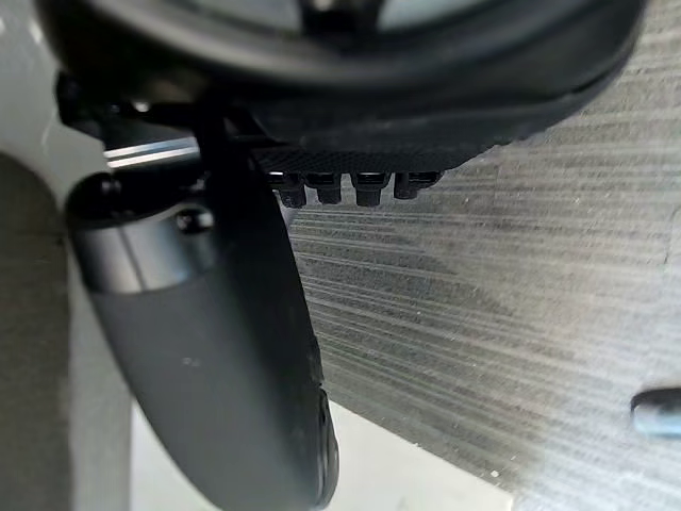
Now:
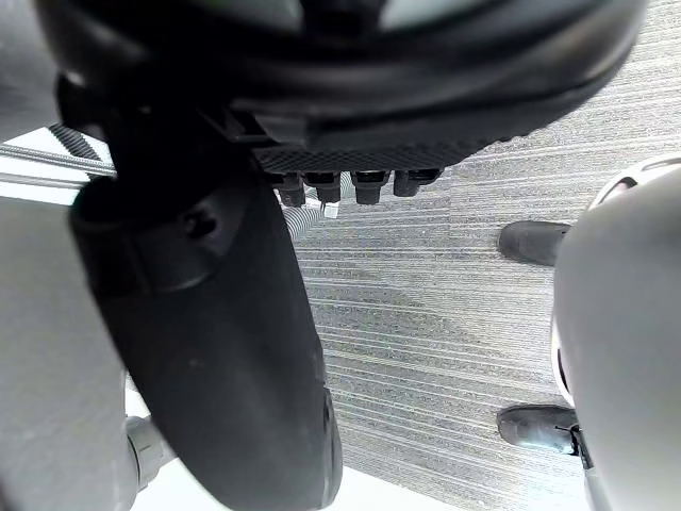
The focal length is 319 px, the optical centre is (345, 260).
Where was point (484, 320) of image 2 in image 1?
[519, 293]
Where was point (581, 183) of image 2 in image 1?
[645, 153]
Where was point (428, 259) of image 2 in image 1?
[468, 227]
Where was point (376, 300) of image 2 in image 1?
[410, 266]
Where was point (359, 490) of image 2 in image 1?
[374, 439]
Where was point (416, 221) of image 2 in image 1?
[460, 189]
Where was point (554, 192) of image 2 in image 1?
[614, 162]
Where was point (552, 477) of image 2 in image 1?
[573, 461]
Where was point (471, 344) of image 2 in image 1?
[503, 316]
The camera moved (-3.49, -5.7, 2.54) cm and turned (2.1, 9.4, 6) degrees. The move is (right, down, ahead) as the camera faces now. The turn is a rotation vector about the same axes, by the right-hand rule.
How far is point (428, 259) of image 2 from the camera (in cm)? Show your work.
In image 1: (468, 227)
Lens distortion: small
Corrected for the turn = (468, 227) rotated by (-2.1, -9.4, -6) degrees = (407, 231)
Disparity in y = 231 - 259 = -28 px
Pixels from centre = 231 - 260 = -29 px
Depth = (focal length × move down - pixels from centre × move ahead) / disparity = (319 × (-5.7) - (-29) × 2.54) / (-28) = (-1818.3 - (-73.66)) / (-28) = -1744.64 / (-28) = 62.3 cm
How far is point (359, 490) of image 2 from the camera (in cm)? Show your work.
In image 1: (374, 439)
Lens distortion: small
Corrected for the turn = (374, 439) rotated by (-2.1, -9.4, -6) degrees = (341, 452)
Disparity in y = 452 - 490 = -38 px
Pixels from centre = 452 - 260 = 192 px
Depth = (focal length × move down - pixels from centre × move ahead) / disparity = (319 × (-5.7) - 192 × 2.54) / (-38) = (-1818.3 - 487.68) / (-38) = -2305.98 / (-38) = 60.7 cm
